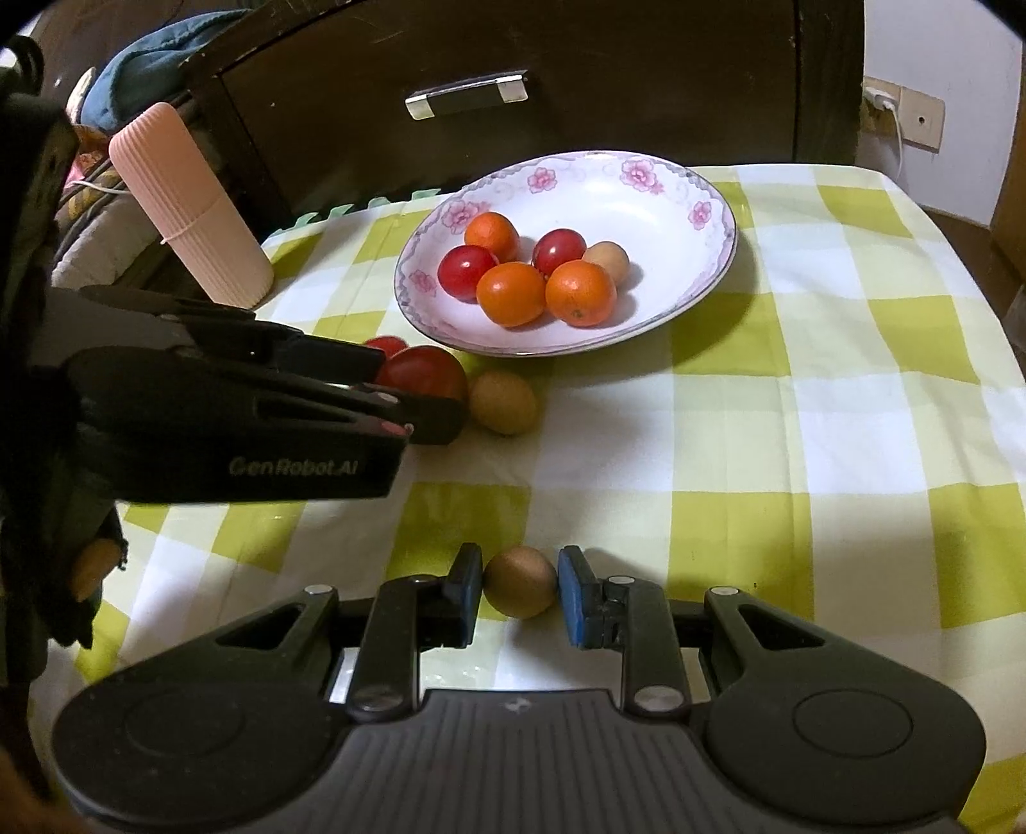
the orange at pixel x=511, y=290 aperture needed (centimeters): 3.3
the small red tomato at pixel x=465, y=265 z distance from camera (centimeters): 23.0
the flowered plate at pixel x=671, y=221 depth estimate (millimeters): 237
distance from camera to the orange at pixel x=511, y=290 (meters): 0.211
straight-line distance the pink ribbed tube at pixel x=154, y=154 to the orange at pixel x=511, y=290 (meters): 0.259
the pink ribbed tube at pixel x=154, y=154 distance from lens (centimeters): 19.6
